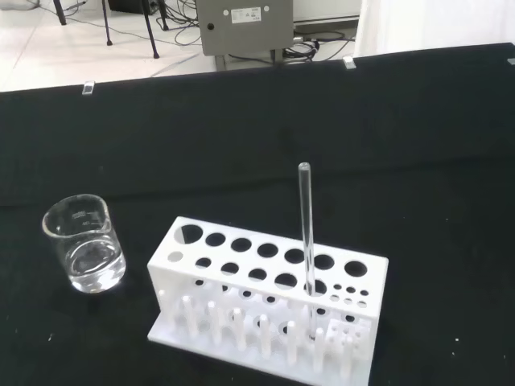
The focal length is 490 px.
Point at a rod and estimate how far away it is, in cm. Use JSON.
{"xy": [304, 168], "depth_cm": 33.5}
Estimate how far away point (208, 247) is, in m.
0.501
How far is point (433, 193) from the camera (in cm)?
67.4
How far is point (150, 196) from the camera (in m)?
0.696
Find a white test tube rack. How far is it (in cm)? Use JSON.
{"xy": [235, 301], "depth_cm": 54.8}
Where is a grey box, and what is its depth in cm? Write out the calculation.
Position in the image: (229, 30)
Opposite edges: (199, 27), (293, 27)
Size in pixels = 293 - 199 = 94 px
True size ~ 45.8 cm
Depth = focal length * true size / size in pixels = 490 * 45.8 / 94 = 238.7 cm
